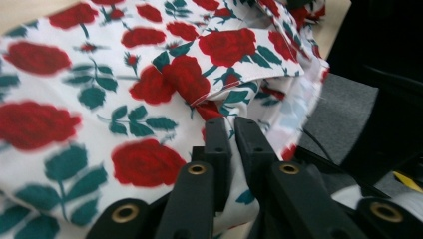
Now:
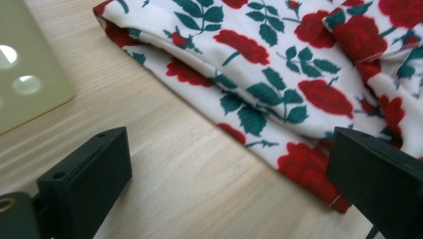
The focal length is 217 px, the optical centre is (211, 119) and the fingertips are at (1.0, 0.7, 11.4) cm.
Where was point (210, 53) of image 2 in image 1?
out of view
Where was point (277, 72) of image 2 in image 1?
[83, 145]
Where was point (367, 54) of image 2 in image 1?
[195, 96]
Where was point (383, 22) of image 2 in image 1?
[204, 61]
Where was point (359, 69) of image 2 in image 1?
[201, 112]
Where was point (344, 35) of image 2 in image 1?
[172, 78]
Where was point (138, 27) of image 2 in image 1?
out of view
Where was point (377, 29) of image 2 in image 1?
[199, 69]
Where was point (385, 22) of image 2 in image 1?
[206, 61]
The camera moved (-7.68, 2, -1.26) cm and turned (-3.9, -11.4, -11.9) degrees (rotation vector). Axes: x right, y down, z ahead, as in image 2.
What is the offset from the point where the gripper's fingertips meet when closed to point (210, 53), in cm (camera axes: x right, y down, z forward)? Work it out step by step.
Same point in image 1: out of view, so can't triangulate
Estimated depth ≈ 12.0 cm
Right of the camera = (x − centre x) × depth ÷ focal length = (210 − 211) × 12.0 ÷ 217 = -0.1 cm
Down from the camera = (y − centre y) × depth ÷ focal length = (53 − 119) × 12.0 ÷ 217 = -3.6 cm
Offset = (right, down, depth) − fingertips = (-0.1, -3.6, 12.0) − (1.0, 0.7, 11.4) = (-1.1, -4.3, 0.6) cm
Between the fingers? no
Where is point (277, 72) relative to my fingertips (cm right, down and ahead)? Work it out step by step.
Same point in image 1: (83, 145)
Lens distortion: small
Without the rotation = (83, 145) rotated by (3.9, 11.4, 11.9) degrees = (135, 108)
Disparity in x = 135 − 277 = -142 px
Pixels from centre = 135 − 211 = -76 px
Depth = (focal length × move right − pixels from centre × move ahead) ÷ disparity = (217 × (-7.68) − (-76) × (-1.26)) ÷ (-142) = (-1666.56 − 95.76) ÷ (-142) = -1762.32 ÷ (-142) = 12.4 cm
Right of the camera = (x − centre x) × depth ÷ focal length = (277 − 211) × 12.4 ÷ 217 = 3.8 cm
Down from the camera = (y − centre y) × depth ÷ focal length = (72 − 119) × 12.4 ÷ 217 = -2.7 cm
Offset = (right, down, depth) − fingertips = (3.8, -2.7, 12.4) − (1.0, 0.7, 11.4) = (2.8, -3.4, 1.0) cm
Between the fingers? no
